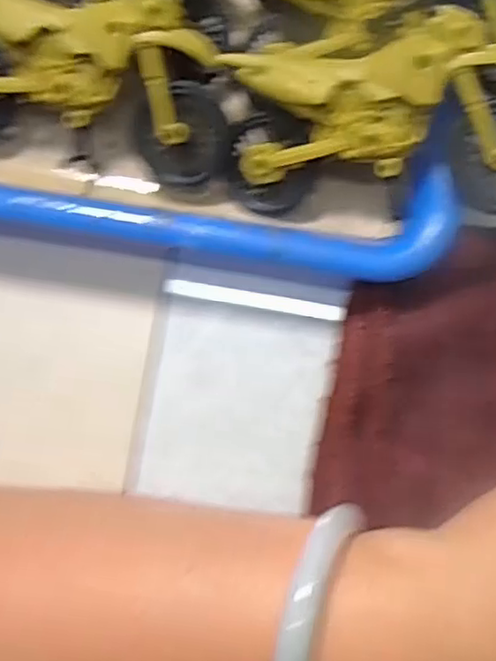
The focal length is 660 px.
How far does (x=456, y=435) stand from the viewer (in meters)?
0.24

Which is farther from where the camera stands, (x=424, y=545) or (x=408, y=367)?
(x=408, y=367)

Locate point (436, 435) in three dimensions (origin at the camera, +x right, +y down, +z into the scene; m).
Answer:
(0.068, 0.038, 0.239)

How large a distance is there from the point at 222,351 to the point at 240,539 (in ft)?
0.22

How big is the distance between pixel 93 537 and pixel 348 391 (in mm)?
99

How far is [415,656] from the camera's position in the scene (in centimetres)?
18.4

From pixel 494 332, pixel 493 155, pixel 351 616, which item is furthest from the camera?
pixel 494 332

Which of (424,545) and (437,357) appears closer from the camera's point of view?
(424,545)

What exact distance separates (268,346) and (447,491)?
0.08m

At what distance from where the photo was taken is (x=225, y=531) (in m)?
0.23

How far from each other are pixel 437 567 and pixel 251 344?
0.331 ft

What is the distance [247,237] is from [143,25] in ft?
0.27

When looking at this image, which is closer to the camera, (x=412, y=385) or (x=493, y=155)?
(x=493, y=155)

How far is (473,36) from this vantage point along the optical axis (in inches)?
8.07

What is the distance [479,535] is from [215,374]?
107 millimetres

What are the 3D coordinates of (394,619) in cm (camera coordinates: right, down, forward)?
(4.0, 7.9, 18.7)

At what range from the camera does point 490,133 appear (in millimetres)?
209

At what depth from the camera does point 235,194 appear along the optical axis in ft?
0.83

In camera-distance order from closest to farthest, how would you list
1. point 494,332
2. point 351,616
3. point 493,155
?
1. point 351,616
2. point 493,155
3. point 494,332

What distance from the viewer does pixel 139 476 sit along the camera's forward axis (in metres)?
0.26

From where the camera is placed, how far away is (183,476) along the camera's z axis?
25.7cm

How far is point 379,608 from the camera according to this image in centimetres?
18.7

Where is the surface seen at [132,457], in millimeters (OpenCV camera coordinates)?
(-44, 48, 256)
